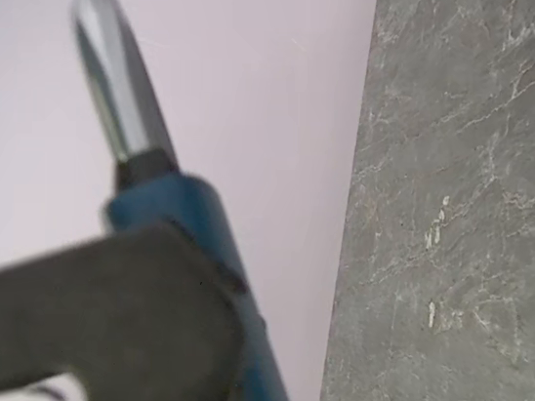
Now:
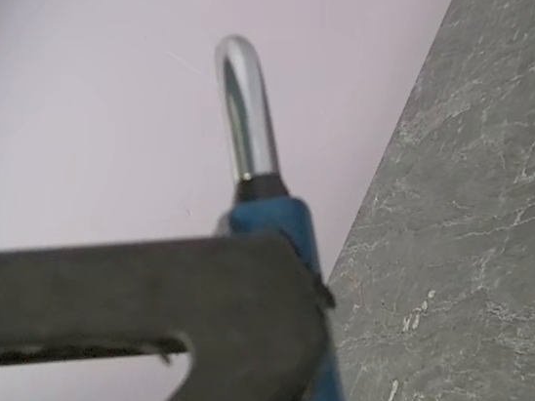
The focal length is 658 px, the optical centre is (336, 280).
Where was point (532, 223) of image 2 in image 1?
[531, 91]
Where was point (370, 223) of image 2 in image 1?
[371, 142]
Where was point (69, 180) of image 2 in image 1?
[59, 197]
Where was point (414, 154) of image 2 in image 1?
[396, 53]
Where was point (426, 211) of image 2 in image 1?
[421, 111]
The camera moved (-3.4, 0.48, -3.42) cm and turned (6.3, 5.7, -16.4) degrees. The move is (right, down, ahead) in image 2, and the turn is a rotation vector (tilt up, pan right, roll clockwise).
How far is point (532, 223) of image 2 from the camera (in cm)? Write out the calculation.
Same point in image 1: (531, 91)
Lens distortion: small, but non-square pixels can throw off triangulation
Depth by eye ≈ 40.3 cm
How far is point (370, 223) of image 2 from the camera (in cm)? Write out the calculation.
Same point in image 1: (371, 142)
Lens distortion: small, but non-square pixels can throw off triangulation
Depth by eye ≈ 57.6 cm
